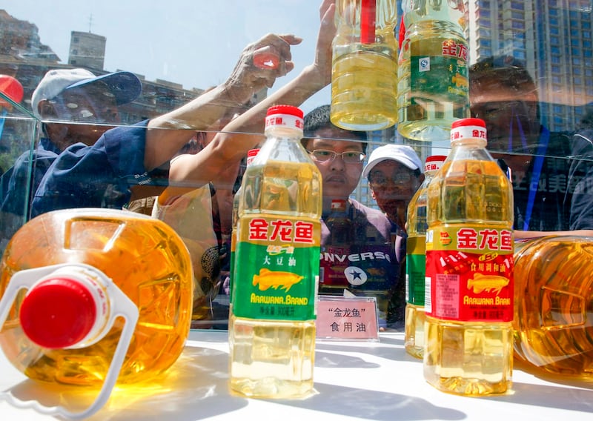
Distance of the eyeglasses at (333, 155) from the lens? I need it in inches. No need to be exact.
Looks like 54 in.
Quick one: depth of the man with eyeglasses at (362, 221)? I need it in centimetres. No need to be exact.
That's 138 cm.
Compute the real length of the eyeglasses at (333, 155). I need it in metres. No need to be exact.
around 0.14 m
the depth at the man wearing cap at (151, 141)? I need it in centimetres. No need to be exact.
It's about 129 cm away.
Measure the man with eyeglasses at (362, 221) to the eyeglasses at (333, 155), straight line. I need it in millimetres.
175 mm or so.
